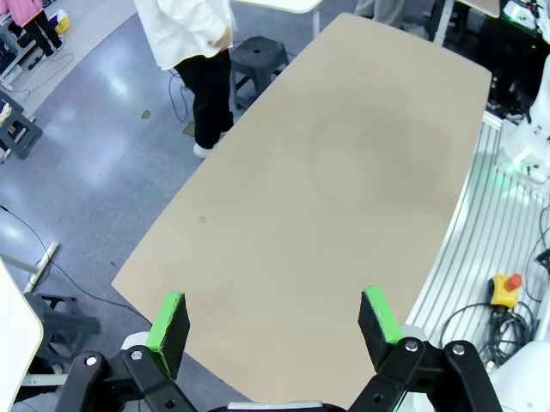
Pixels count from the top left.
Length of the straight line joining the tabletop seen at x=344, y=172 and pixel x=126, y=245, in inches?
57.0 inches
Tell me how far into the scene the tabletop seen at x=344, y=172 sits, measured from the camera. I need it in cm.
71.9 centimeters
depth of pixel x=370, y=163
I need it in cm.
72.0 centimeters
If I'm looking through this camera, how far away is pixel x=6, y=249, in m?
1.795 meters
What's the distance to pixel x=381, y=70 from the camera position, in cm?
84.9 centimeters
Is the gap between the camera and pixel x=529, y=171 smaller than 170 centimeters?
yep
